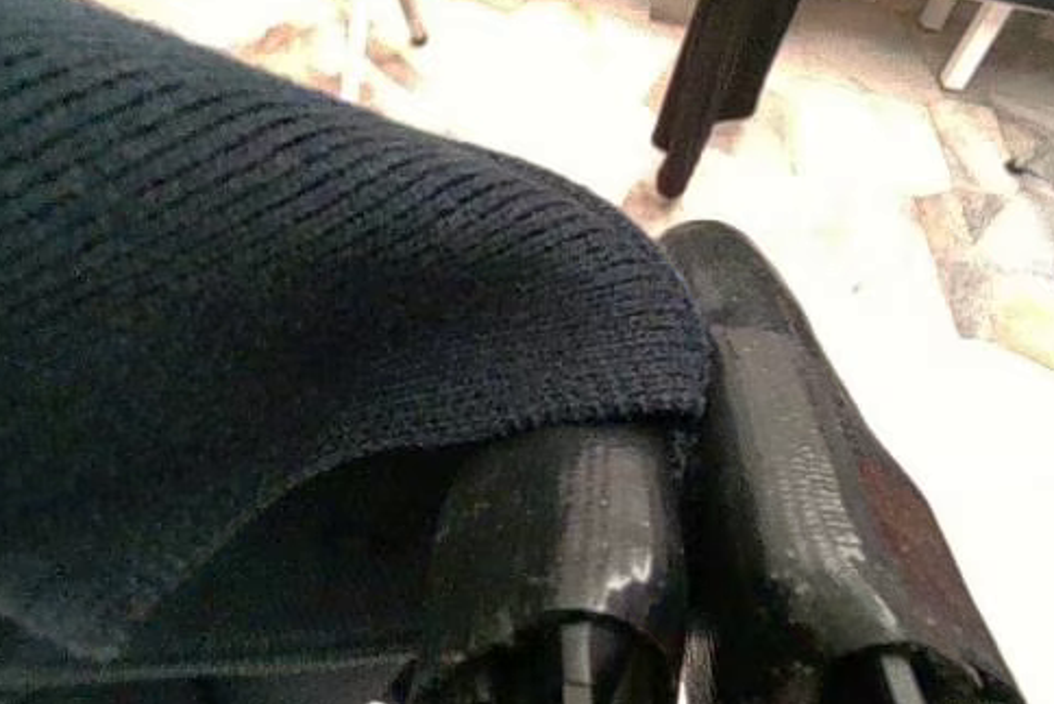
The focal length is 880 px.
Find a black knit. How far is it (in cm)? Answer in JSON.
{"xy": [144, 284], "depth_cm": 5.7}
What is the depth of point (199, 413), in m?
0.06
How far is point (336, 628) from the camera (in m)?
0.08
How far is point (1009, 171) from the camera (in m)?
1.32
